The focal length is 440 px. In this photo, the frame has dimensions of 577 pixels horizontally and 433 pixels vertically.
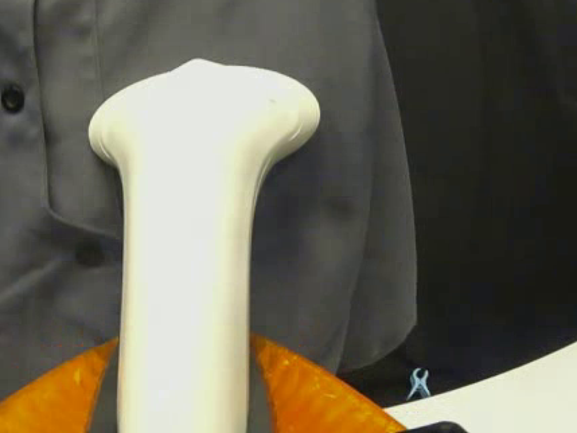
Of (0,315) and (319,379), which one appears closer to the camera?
(319,379)

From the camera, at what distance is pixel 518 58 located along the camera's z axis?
0.97 m

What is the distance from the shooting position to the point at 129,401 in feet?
0.32

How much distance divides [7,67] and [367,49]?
0.20m

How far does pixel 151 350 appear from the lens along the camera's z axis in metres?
0.11

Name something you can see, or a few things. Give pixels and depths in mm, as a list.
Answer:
- little light blue clip (417, 385): 1205 mm
- dark grey short-sleeved button-front shirt (62, 62): 203 mm

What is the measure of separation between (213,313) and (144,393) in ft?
0.10

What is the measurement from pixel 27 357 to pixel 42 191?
0.445ft

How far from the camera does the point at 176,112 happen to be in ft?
0.48

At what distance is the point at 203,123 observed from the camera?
145 mm

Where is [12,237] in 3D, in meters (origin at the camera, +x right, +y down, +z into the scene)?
(-0.155, 0.018, 0.216)

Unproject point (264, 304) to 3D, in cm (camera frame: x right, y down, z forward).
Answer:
(-1.2, 5.8, 25.1)

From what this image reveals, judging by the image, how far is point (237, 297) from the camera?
125 millimetres

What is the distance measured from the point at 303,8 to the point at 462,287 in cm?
113.0

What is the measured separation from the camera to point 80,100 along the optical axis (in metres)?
0.21

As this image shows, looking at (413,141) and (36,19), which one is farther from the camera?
(413,141)

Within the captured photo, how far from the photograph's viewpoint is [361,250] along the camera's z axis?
10.54 inches

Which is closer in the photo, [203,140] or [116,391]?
[116,391]
